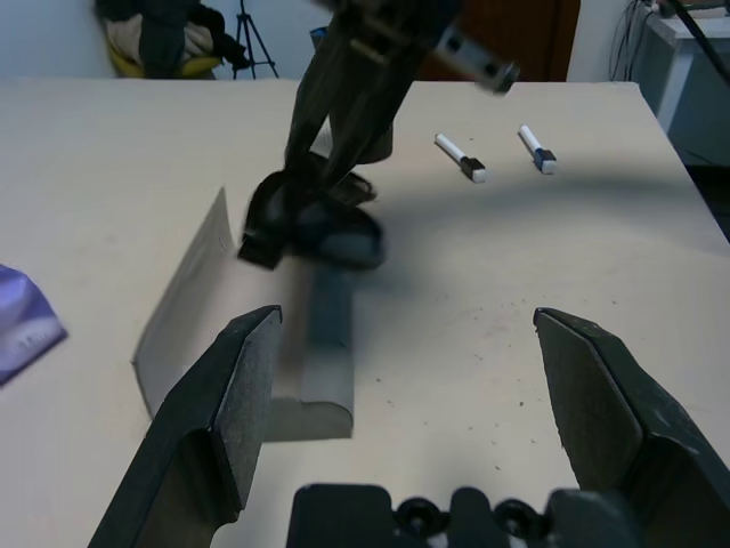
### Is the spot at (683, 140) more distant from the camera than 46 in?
yep

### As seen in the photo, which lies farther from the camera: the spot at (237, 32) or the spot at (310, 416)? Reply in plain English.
That's the spot at (237, 32).

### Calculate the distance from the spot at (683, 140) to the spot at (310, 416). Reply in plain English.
Close to 82.8 in.

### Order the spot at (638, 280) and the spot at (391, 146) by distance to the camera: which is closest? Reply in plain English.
Looks like the spot at (638, 280).

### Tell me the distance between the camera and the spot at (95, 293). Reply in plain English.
That's 11.6 in.

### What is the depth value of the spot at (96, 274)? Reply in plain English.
Maybe 12.3 in.

